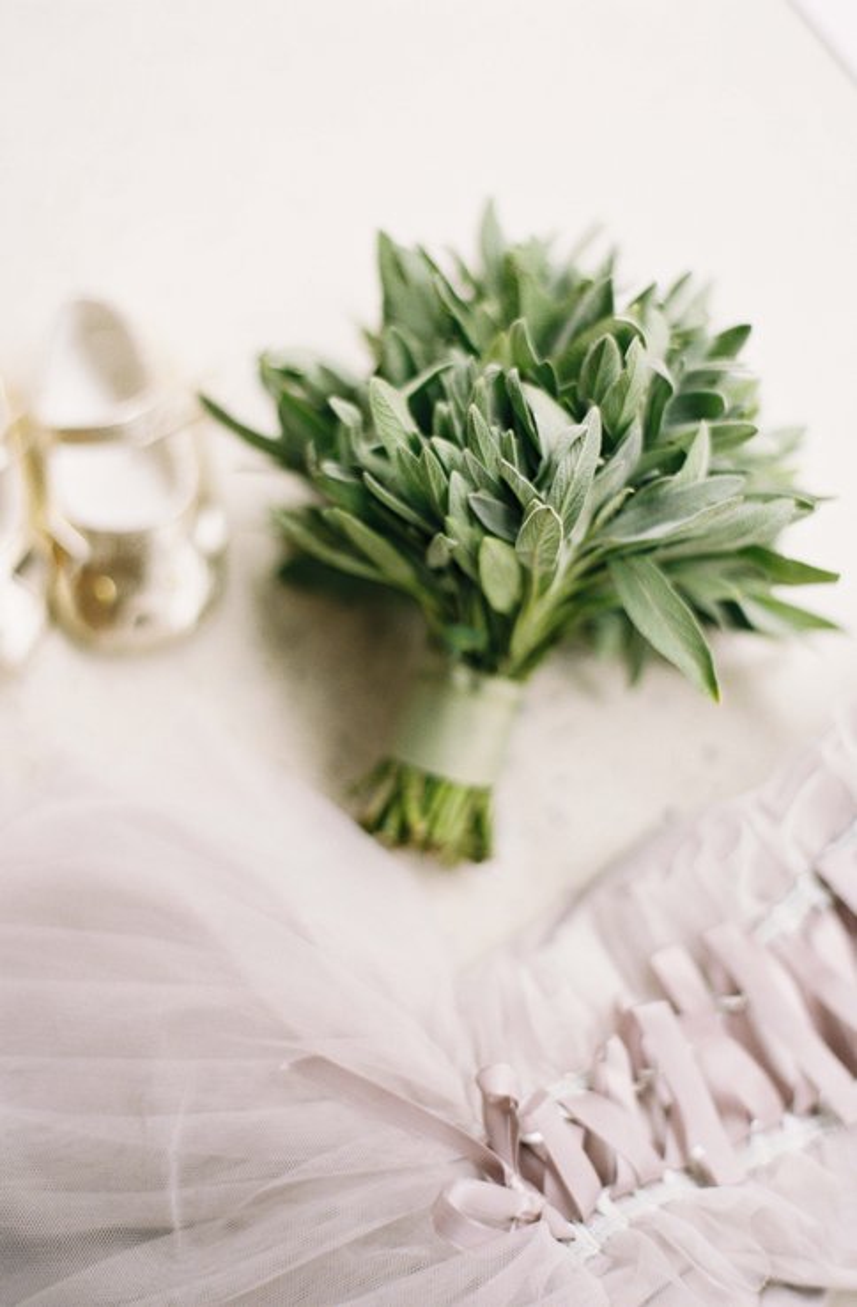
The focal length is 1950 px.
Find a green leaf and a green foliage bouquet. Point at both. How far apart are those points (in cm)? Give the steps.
Green leaf: at (664, 620), depth ≈ 69.8 cm
Green foliage bouquet: at (532, 496), depth ≈ 67.1 cm
Gap in the image plane ≈ 6.5 cm
Depth gap = 69.8 - 67.1 = 2.7 cm
Distance = sqrt(gap in the image plane^2 + depth gap^2) = sqrt(6.5^2 + 2.7^2) = 7.0 cm
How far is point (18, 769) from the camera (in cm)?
80.0
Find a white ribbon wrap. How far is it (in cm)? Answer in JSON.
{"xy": [459, 725], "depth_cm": 76.3}
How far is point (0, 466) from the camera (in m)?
0.79
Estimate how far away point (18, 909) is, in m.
0.66
